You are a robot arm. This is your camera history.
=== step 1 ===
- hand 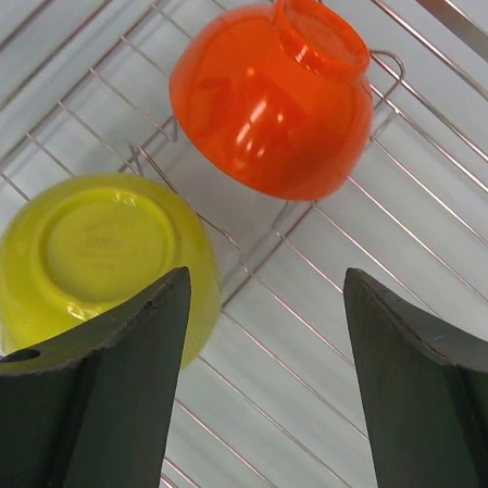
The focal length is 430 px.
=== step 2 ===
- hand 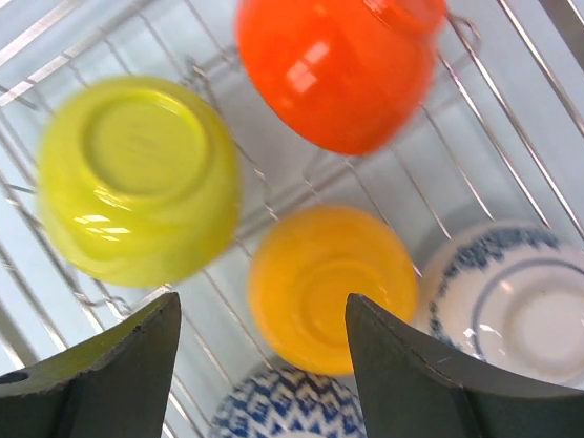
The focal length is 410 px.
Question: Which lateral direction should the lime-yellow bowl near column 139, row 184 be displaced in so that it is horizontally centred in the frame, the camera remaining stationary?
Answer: right

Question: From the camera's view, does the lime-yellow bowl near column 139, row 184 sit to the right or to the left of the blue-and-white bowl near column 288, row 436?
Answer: left

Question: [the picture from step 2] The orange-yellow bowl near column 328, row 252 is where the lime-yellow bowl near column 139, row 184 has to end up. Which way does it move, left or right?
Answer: right

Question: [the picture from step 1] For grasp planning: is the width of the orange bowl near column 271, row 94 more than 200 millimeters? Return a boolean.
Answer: false

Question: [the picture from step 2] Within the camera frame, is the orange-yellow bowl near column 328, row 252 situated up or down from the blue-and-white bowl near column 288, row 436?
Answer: up

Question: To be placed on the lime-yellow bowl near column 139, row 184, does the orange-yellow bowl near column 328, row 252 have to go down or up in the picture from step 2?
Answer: up

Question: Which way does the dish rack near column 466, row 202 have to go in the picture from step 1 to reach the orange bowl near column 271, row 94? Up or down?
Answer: up

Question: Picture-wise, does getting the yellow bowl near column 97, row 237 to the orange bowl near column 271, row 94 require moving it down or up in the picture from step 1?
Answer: up

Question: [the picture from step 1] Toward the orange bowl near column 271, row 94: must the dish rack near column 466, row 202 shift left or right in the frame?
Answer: left

